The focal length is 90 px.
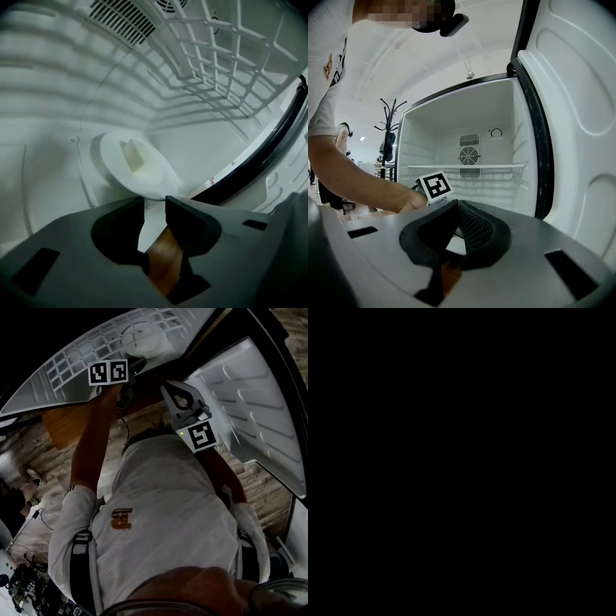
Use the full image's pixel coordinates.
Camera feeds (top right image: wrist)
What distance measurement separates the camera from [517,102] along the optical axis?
19.0 centimetres

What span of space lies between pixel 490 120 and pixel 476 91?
5.84 inches

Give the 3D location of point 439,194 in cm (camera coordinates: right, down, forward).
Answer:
(-4.6, 8.7, 18.2)

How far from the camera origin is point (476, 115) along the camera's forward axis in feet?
1.063

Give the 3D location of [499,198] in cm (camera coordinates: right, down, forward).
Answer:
(14.8, 17.5, 33.1)

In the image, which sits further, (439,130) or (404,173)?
(439,130)

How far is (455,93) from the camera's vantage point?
230 millimetres

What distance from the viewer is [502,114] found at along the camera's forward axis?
30.6 centimetres

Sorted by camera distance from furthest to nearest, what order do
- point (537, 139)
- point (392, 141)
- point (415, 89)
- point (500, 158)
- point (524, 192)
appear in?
1. point (415, 89)
2. point (392, 141)
3. point (500, 158)
4. point (524, 192)
5. point (537, 139)

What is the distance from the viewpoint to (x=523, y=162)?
0.657 ft

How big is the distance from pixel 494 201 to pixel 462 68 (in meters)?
2.572

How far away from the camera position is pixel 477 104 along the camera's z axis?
0.884ft

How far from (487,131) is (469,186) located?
0.810 feet

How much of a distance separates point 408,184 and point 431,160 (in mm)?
160

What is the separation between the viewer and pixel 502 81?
18.1 centimetres

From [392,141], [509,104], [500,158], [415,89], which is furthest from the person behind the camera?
[415,89]

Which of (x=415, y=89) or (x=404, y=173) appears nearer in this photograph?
(x=404, y=173)

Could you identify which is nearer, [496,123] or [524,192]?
[524,192]

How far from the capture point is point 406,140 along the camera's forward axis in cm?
31.3

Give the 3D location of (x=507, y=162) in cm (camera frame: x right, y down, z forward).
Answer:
(17.4, 3.3, 33.1)

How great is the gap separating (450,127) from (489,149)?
203 mm

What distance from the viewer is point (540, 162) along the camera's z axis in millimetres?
135

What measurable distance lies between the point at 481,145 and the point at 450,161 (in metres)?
0.159
